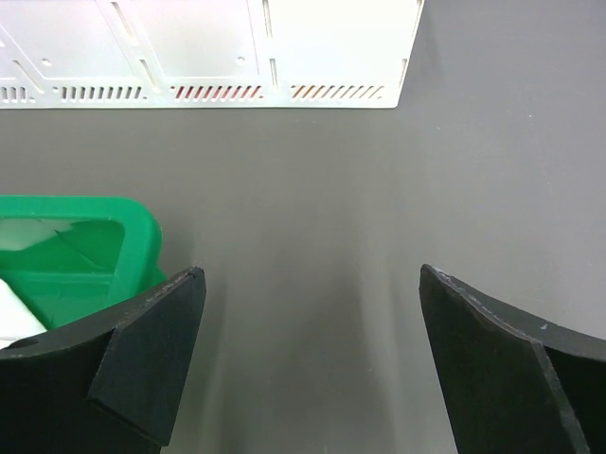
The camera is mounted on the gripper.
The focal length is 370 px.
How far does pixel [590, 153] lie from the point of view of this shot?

~235 mm

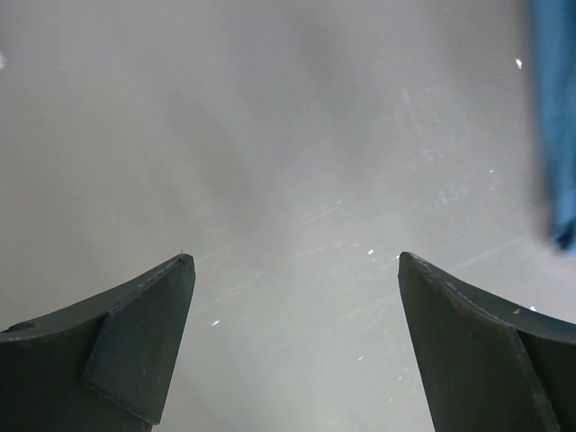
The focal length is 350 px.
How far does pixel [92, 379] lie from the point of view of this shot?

~76 mm

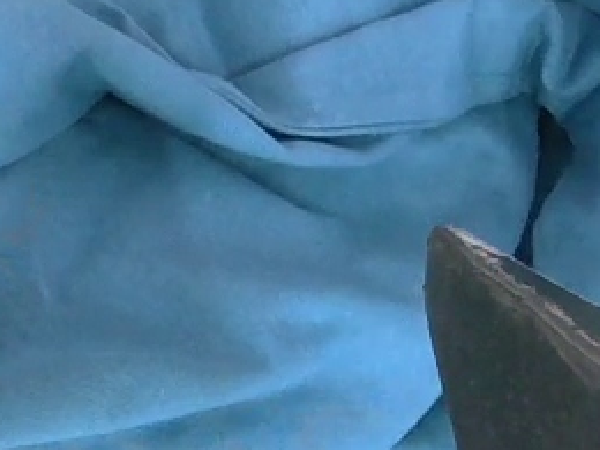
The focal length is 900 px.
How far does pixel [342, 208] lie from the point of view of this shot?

~263 mm

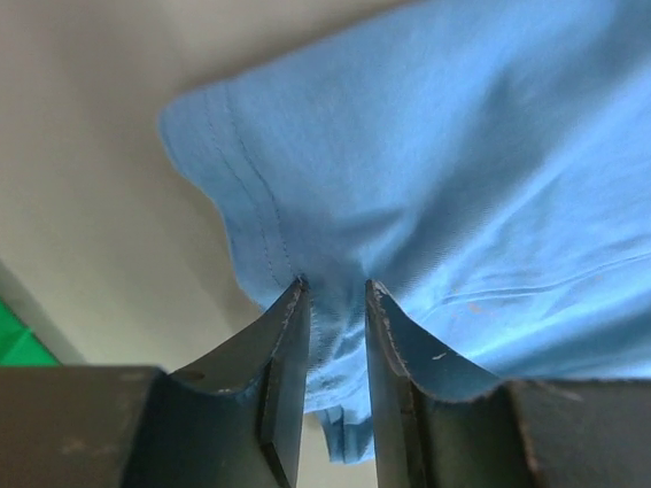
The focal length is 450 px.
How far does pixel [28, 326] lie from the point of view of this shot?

~186 mm

